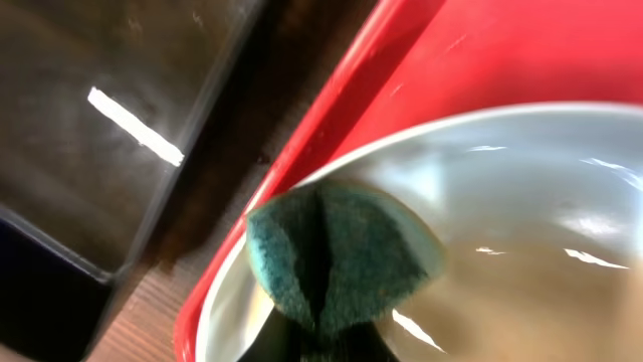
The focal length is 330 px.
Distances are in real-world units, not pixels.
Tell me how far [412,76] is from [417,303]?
7.6cm

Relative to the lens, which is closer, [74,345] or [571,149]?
[571,149]

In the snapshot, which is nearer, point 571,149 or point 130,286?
point 571,149

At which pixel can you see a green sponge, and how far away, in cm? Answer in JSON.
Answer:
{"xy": [337, 255], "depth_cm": 7.0}

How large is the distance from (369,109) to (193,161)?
2.62 inches

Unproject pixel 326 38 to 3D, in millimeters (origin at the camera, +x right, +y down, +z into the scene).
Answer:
(1, -43, 98)

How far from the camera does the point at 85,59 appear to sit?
4.44 inches

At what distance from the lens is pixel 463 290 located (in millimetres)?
109

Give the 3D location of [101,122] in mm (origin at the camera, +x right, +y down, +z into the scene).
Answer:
(-82, -22, 120)

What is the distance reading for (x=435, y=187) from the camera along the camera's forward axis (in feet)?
0.319

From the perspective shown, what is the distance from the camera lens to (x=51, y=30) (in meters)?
0.111

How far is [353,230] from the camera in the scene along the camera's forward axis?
0.240ft

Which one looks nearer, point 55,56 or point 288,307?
point 288,307

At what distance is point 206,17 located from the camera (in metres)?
0.101

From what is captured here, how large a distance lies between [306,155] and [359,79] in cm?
2.7

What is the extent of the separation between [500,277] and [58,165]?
0.171m

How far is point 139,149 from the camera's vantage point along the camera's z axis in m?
0.122

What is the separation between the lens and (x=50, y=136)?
126 millimetres
